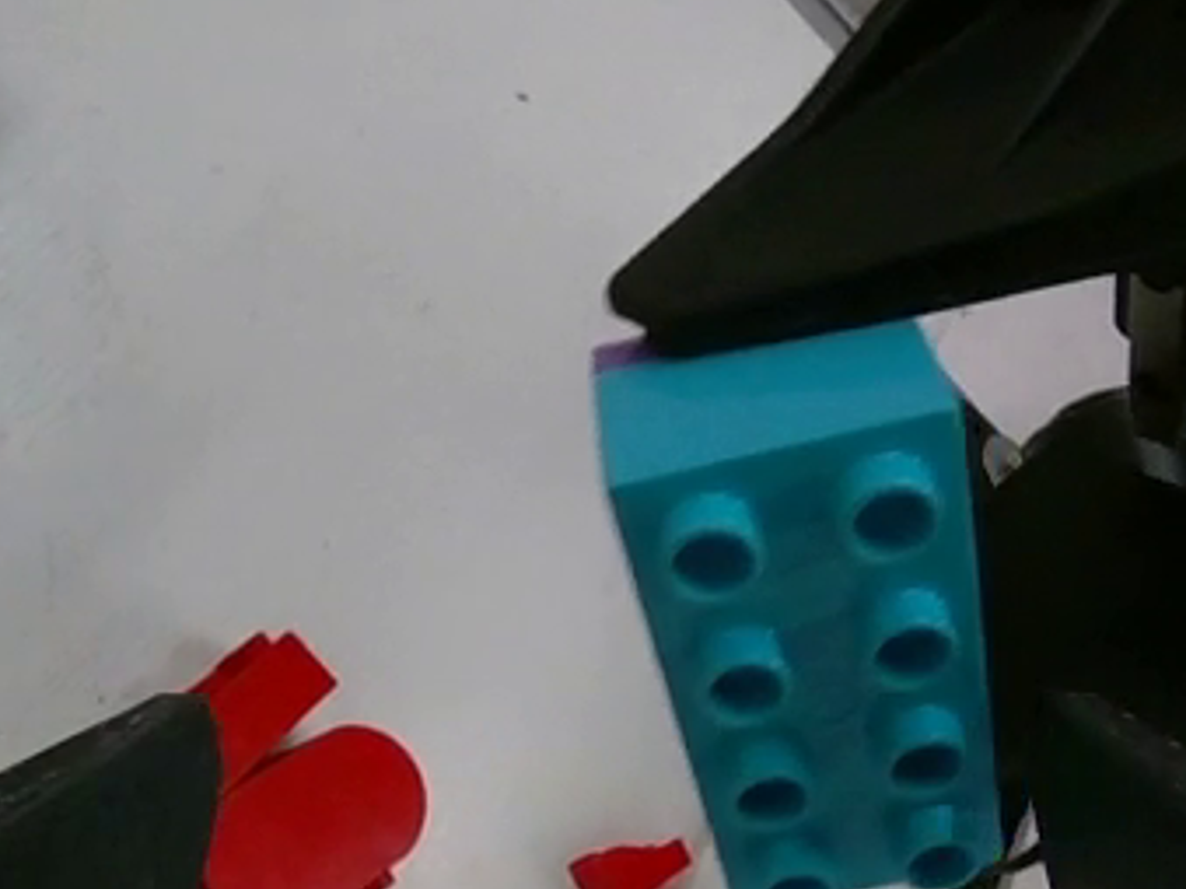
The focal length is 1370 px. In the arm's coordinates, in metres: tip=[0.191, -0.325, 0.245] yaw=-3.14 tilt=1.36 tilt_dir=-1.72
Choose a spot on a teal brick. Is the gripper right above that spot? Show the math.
Teal brick: at (799, 607)
Spot straight below the gripper: (613, 721)
Gap right in the picture ≈ -0.002 m
Gap up in the picture ≈ 0.001 m
Picture right, in the arm's axes = (cos(yaw), sin(yaw)) = (cos(-3.14), sin(-3.14)) = (-1.000, -0.002)
Picture up, in the arm's axes = (-sin(yaw), cos(yaw)) = (0.002, -1.000)
Move = gap right × picture right + gap up × picture up = -0.002 × (-1.000, -0.002) + 0.001 × (0.002, -1.000) = (0.002, -0.001) m
Target = tip + move = (0.191, -0.325) + (0.002, -0.001) = (0.193, -0.326) m
Distance to move = √(0.002² + (-0.001)²) = 0.002 m
Lined up (within 0.02 m)? 0.002 < 0.02, so yes
